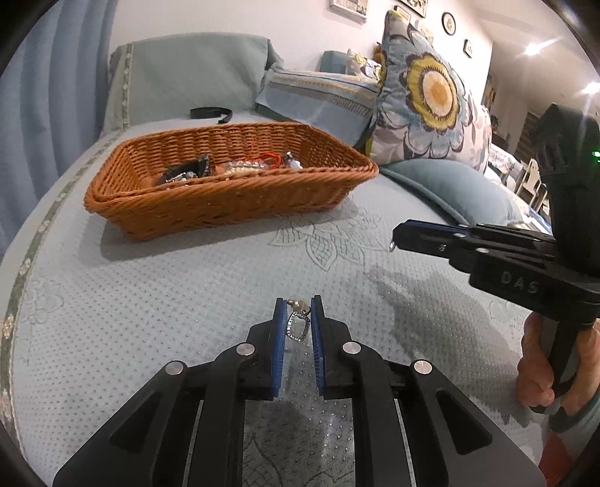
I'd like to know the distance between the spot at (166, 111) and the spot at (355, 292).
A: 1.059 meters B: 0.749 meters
A
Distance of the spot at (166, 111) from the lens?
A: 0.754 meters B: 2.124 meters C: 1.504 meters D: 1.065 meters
A
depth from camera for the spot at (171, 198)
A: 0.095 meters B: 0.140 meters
B
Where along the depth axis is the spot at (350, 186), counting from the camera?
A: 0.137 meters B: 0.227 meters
B
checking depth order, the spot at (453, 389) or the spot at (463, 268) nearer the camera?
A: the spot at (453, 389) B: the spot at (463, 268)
A
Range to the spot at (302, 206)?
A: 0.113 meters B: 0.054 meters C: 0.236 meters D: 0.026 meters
C
